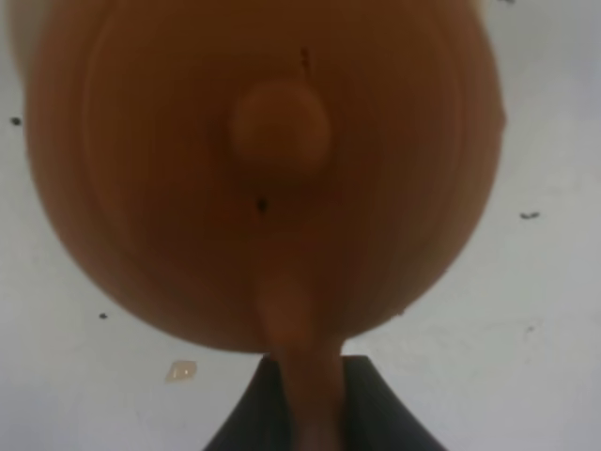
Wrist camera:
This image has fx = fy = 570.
Operator: Find which of pixel (75, 432) and pixel (48, 287) lies farther from the camera.
Robot: Pixel (75, 432).
Operator: What is the Euclidean distance between pixel (564, 92) and pixel (132, 343)?
Robot: 6.0 inches.
Operator: Depth of pixel (429, 287) from the viewer?
Robot: 7.1 inches.
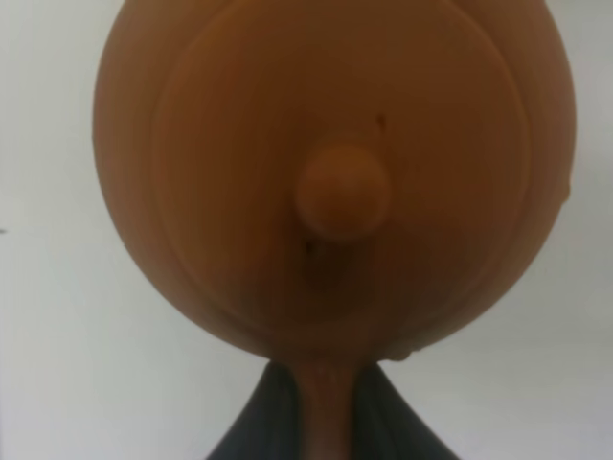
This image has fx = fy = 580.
Operator: Find which of pixel (108, 387) and pixel (545, 363) lies farther from the camera.
Robot: Pixel (108, 387).
Operator: What is the Euclidean distance between pixel (563, 247) and pixel (153, 385)?
Robot: 6.9 inches.
Operator: Depth of pixel (42, 191) from the viewer?
Robot: 9.8 inches.
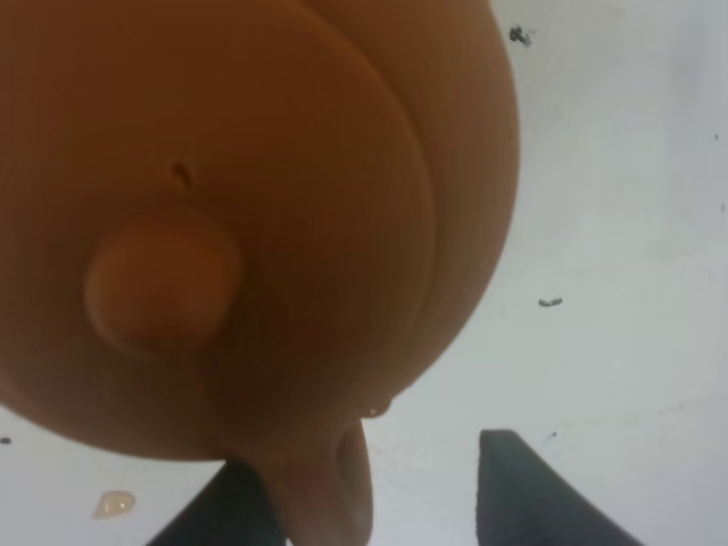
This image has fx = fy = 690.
Operator: Find which of pixel (145, 288) and pixel (695, 446) lies farther from the camera.
Robot: Pixel (695, 446).
Operator: What is the Euclidean distance between pixel (680, 222) and pixel (388, 411)?
Robot: 3.2 inches.
Operator: Depth of pixel (678, 96) from the viewer?
Robot: 5.4 inches.
